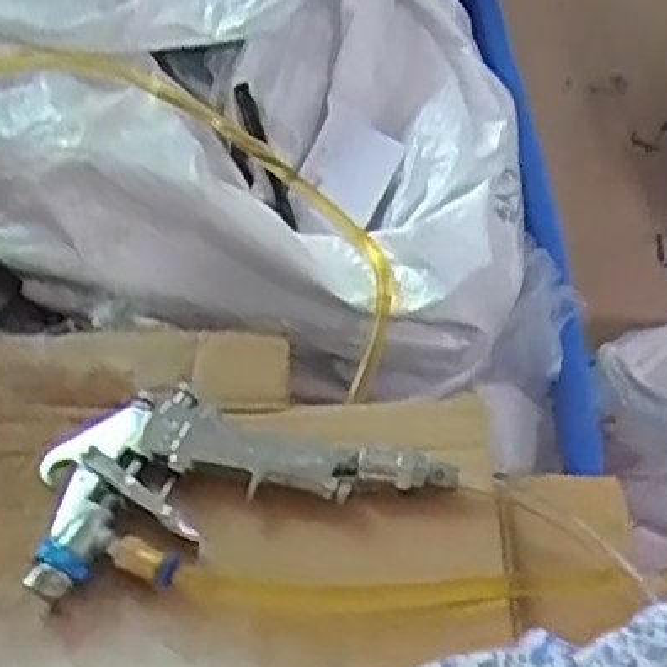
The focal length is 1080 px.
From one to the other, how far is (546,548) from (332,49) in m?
0.424

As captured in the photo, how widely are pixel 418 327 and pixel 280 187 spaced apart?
0.477 ft

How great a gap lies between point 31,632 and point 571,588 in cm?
26.4

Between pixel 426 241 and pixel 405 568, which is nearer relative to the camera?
pixel 405 568

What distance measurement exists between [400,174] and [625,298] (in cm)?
92.3

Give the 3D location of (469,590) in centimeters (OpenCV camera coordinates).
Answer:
(6.7, 12.6, 52.6)

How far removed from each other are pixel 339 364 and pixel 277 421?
164 mm

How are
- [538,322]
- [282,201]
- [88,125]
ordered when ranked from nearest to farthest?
[88,125]
[282,201]
[538,322]

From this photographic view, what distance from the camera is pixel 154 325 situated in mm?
667

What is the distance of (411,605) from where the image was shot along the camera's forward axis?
1.703 feet

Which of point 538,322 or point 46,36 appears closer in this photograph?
point 46,36

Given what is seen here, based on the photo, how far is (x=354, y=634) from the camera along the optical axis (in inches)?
20.23

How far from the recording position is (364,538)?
0.555 m

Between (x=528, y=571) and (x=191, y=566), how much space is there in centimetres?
17.0

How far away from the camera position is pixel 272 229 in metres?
0.706

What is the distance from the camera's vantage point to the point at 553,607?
53.0cm

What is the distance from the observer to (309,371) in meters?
0.763

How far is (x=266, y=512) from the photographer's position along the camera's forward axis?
558 millimetres

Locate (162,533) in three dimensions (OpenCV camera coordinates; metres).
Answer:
(-0.085, 0.100, 0.541)

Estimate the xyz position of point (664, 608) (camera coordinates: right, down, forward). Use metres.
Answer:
(0.103, 0.085, 0.328)

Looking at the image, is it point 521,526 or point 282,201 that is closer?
point 521,526

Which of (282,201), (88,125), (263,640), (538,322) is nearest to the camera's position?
(263,640)

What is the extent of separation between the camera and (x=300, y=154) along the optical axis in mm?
795
